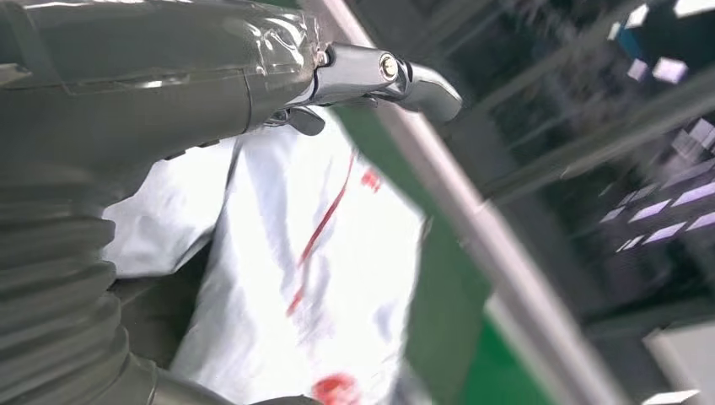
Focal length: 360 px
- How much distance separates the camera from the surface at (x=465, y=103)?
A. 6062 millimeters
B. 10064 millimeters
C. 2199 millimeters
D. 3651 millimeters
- C. 2199 millimeters
